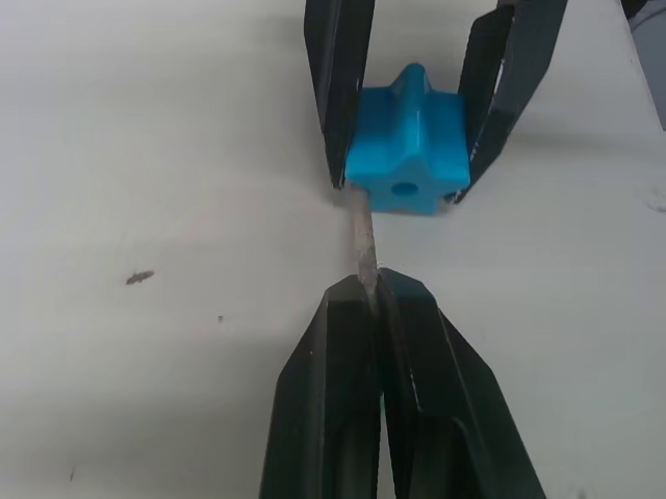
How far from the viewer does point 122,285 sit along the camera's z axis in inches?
4.23

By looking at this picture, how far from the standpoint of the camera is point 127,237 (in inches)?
4.48

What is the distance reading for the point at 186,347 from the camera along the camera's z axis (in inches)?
3.95

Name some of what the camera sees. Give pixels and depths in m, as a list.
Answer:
- blue star-shaped block (406,140): 0.095 m

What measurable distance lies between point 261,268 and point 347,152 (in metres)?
0.038

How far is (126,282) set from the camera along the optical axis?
10.8 centimetres

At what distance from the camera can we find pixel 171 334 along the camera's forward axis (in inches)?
4.01

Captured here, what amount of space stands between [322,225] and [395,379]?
0.192 ft

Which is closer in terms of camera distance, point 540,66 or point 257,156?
point 540,66

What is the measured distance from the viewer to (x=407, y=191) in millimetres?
108

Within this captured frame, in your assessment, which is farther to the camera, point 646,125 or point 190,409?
point 646,125

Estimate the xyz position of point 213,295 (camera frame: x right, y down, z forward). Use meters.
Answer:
(-0.031, 0.012, 0.106)

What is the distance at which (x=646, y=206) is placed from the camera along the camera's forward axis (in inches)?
4.85

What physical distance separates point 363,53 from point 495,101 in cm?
3.2

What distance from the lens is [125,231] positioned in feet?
0.376

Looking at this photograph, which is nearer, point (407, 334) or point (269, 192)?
point (407, 334)

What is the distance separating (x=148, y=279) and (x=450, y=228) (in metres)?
0.084

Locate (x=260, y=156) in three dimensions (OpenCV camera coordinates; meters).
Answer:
(-0.022, -0.028, 0.126)
